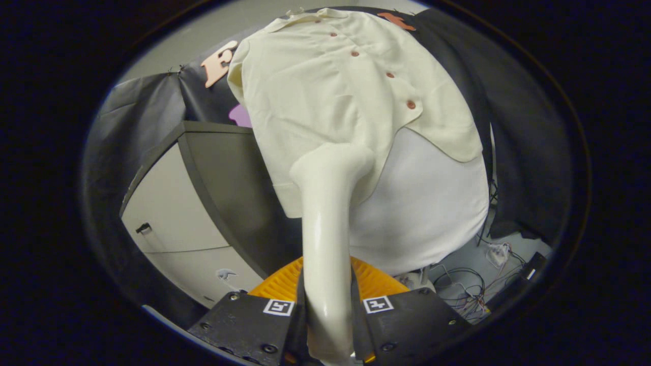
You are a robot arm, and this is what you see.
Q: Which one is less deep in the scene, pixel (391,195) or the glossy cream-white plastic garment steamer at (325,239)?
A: The glossy cream-white plastic garment steamer at (325,239).
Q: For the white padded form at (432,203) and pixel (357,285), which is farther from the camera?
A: The white padded form at (432,203).
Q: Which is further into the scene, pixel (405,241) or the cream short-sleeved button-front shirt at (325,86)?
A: Pixel (405,241).
